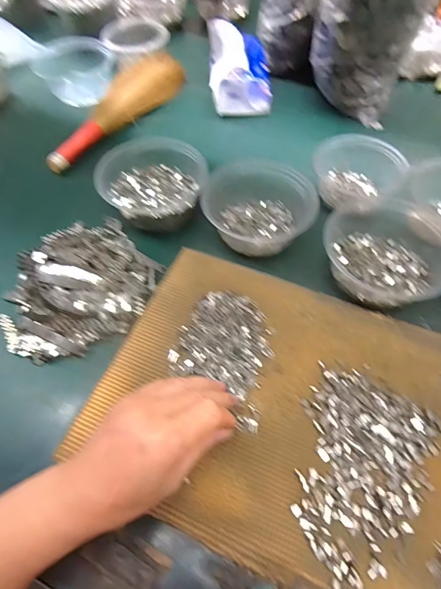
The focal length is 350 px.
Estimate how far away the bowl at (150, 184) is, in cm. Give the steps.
Endpoints: (93, 177), (207, 177)
Actual span ~ 15.0 cm
Apparent span = 207 - 93 = 114 px
Distance from the camera = focal length * actual span / apparent span = 350 * 15.0 / 114 = 46.1 cm
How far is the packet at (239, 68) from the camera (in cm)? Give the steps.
Endpoints: (220, 19), (223, 117)
Actual span ~ 16.9 cm
Apparent span = sqrt((223 - 220)**2 + (117 - 19)**2) = 98 px
Distance from the camera = focal length * actual span / apparent span = 350 * 16.9 / 98 = 60.4 cm
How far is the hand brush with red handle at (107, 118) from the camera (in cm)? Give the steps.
Endpoints: (46, 158), (182, 67)
Actual span ~ 26.8 cm
Apparent span = sqrt((182 - 46)**2 + (158 - 67)**2) = 164 px
Distance from the camera = focal length * actual span / apparent span = 350 * 26.8 / 164 = 57.2 cm
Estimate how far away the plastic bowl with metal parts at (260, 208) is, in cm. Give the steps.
Endpoints: (200, 206), (320, 206)
Actual span ~ 15.0 cm
Apparent span = 320 - 200 = 120 px
Distance from the camera = focal length * actual span / apparent span = 350 * 15.0 / 120 = 43.8 cm
